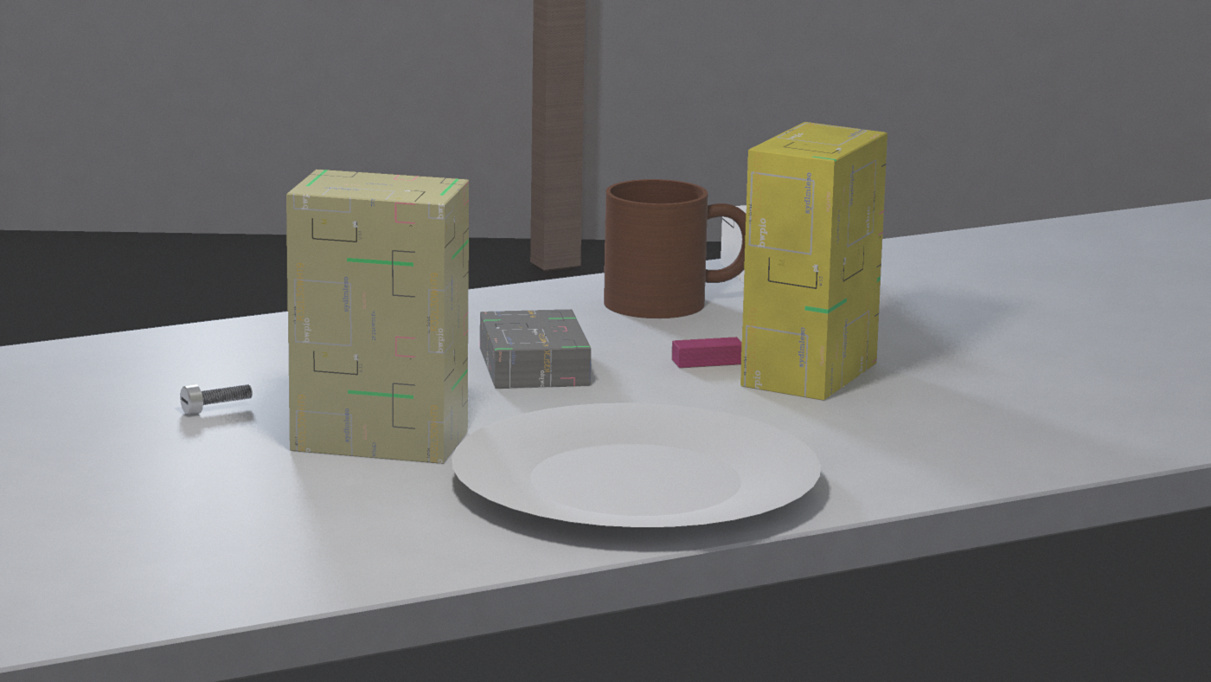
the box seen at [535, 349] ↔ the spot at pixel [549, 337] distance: 0.1 ft
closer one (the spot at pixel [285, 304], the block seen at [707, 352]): The block seen at [707, 352]
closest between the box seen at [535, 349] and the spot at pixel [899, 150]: The box seen at [535, 349]
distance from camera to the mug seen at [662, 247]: 7.1 ft
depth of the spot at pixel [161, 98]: 16.5 ft
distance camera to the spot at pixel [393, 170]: 16.6 ft
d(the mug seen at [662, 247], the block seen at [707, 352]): 0.4 ft
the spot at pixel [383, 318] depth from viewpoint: 6.1 ft
